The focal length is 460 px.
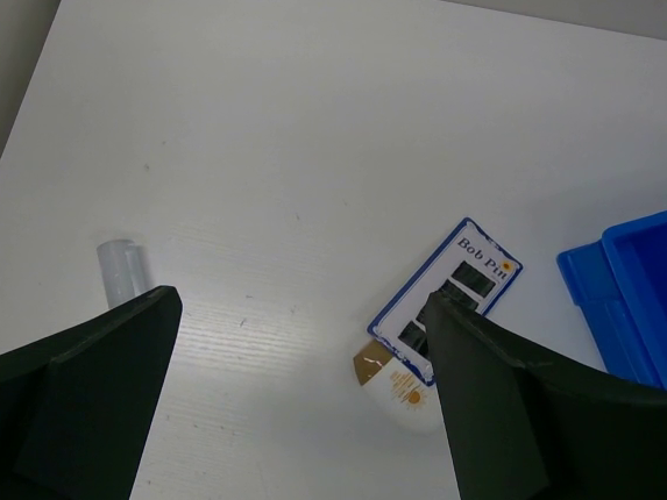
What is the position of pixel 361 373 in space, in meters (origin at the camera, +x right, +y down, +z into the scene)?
(0.026, 0.115, 0.424)

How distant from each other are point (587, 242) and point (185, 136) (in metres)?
0.445

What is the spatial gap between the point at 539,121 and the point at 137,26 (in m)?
0.475

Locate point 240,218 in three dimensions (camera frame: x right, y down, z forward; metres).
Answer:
(-0.096, -0.033, 0.470)

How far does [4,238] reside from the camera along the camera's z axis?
446 mm

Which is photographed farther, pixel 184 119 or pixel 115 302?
pixel 184 119

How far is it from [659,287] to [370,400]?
31.7 centimetres

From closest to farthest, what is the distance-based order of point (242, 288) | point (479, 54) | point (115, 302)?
point (115, 302), point (242, 288), point (479, 54)

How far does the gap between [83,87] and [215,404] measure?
372 mm

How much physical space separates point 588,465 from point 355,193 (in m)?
0.433

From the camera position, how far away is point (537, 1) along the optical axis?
54.0 cm

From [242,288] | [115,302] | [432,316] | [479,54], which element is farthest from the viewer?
[479,54]

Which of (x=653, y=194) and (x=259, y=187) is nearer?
(x=259, y=187)

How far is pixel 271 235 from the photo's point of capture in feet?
1.537

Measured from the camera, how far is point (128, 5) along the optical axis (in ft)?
1.718

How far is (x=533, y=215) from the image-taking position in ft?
1.627

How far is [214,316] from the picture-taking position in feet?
1.458

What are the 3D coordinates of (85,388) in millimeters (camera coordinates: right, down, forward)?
(-50, 28, 89)

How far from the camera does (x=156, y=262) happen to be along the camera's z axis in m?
0.453

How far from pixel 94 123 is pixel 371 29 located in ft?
1.092

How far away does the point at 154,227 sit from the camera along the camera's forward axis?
461 millimetres

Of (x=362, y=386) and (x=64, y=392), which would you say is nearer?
(x=64, y=392)

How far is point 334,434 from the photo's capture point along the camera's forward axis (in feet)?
1.401
